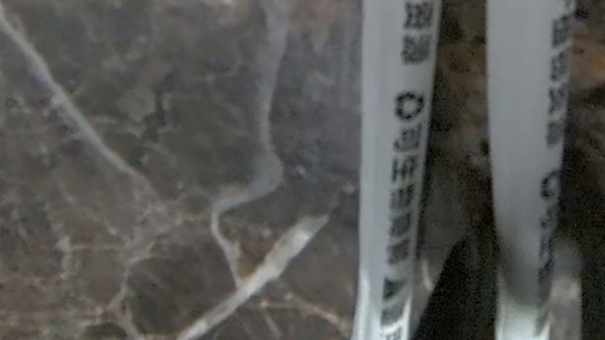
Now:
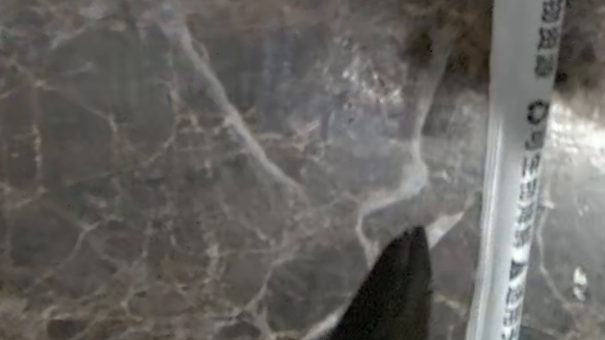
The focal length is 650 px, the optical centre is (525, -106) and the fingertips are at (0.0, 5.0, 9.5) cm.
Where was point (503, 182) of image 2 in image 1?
[375, 188]
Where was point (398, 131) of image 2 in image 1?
[243, 119]
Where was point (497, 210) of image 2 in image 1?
[370, 218]
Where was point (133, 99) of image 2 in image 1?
out of view
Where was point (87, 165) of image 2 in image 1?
out of view
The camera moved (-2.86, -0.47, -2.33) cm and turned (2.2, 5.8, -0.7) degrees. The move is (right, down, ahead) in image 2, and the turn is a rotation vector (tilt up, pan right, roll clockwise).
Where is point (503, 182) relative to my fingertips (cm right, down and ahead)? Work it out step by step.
Match in image 1: (375, 188)
Lens distortion: small
Corrected for the turn = (375, 188) rotated by (-2.2, -5.8, 0.7) degrees = (296, 226)
Shift in x = 296 − 503 = -207 px
Pixels from centre = 296 − 525 = -229 px
Depth = (focal length × move right − pixels from centre × move ahead) / shift = (650 × (-2.86) − (-229) × (-2.33)) / (-207) = (-1859 − 533.57) / (-207) = -2392.57 / (-207) = 11.6 cm
Right of the camera ≈ -0.4 cm
Down from the camera ≈ 4.8 cm
Offset = (right, down, depth) − fingertips = (-0.4, 4.8, 11.6) − (0.0, 5.0, 9.5) = (-0.4, -0.2, 2.1) cm
Would the fingertips close on that exact spot? no
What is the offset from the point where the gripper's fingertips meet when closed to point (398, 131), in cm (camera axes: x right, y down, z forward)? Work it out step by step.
Match in image 1: (243, 119)
Lens distortion: small
Corrected for the turn = (243, 119) rotated by (-2.2, -5.8, 0.7) degrees = (153, 156)
Shift in x = 153 − 398 = -245 px
Pixels from centre = 153 − 525 = -372 px
Depth = (focal length × move right − pixels from centre × move ahead) / shift = (650 × (-2.86) − (-372) × (-2.33)) / (-245) = (-1859 − 866.76) / (-245) = -2725.76 / (-245) = 11.1 cm
Right of the camera ≈ -2.2 cm
Down from the camera ≈ 3.8 cm
Offset = (right, down, depth) − fingertips = (-2.2, 3.8, 11.1) − (0.0, 5.0, 9.5) = (-2.2, -1.2, 1.6) cm
Would the fingertips close on that exact spot? no
